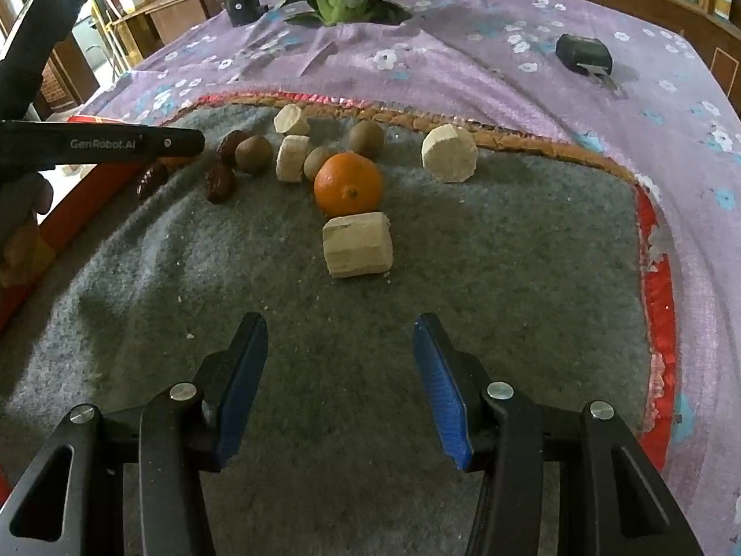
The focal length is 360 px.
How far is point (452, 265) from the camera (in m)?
0.157
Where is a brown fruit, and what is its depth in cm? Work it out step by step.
Position in the image: (252, 153)
Edge pixels: (253, 136), (253, 174)
Size in pixels = 174 - 136 = 38 px
Real size: about 2.4 cm
Distance from the camera = focal length * real size / size in pixels = 360 * 2.4 / 38 = 22.7 cm
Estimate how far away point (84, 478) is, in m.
0.043
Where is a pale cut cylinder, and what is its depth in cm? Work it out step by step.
Position in the image: (355, 242)
Edge pixels: (323, 249), (390, 240)
Size in pixels = sqrt((390 - 323)^2 + (249 - 240)^2) = 68 px
Real size: about 2.9 cm
Distance from the camera = focal length * real size / size in pixels = 360 * 2.9 / 68 = 15.4 cm
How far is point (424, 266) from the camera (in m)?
0.161
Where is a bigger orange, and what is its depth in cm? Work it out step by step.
Position in the image: (349, 182)
Edge pixels: (314, 188), (381, 178)
Size in pixels = sqrt((381 - 314)^2 + (188 - 178)^2) = 68 px
Real size: about 3.3 cm
Distance from the camera = focal length * real size / size in pixels = 360 * 3.3 / 68 = 17.5 cm
